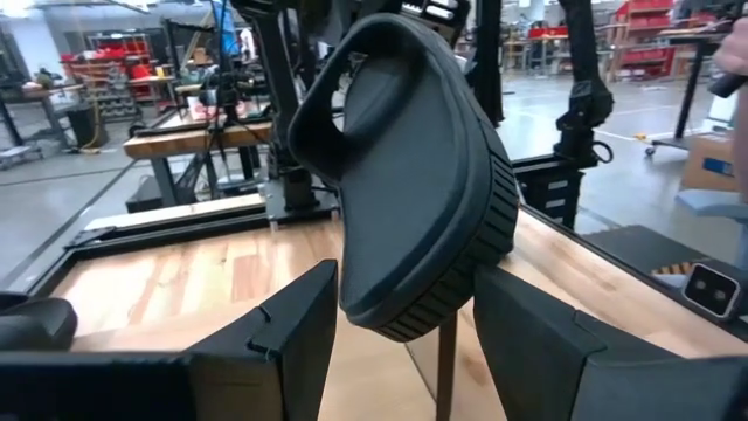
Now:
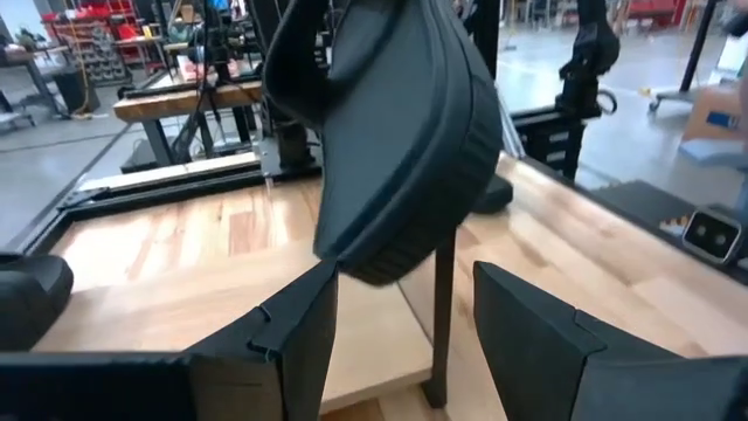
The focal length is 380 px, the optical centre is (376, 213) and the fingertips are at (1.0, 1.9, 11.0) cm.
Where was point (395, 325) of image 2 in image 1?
[399, 379]
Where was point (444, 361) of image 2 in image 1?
[447, 412]
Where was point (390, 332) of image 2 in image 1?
[393, 386]
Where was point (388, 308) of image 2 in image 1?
[392, 361]
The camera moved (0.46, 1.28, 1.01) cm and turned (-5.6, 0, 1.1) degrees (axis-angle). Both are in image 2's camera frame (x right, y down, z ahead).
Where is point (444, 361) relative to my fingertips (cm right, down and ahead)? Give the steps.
Same point in image 1: (447, 412)
Lens distortion: small
With the camera's turn undone = (447, 412) rotated by (5.6, 0, -1.1) degrees = (447, 366)
Parallax in y = 366 − 361 = 5 px, too small to triangulate
Depth by eye ≈ 25.7 cm
Right of the camera = (x − centre x) × depth / focal length = (444 − 376) × 25.7 / 380 = 4.6 cm
Down from the camera = (y − centre y) × depth / focal length = (361 − 213) × 25.7 / 380 = 10.0 cm
Offset = (right, down, depth) − fingertips = (4.6, 10.0, 25.7) − (1.0, 1.9, 11.0) = (3.6, 8.1, 14.7) cm
Between the fingers? no
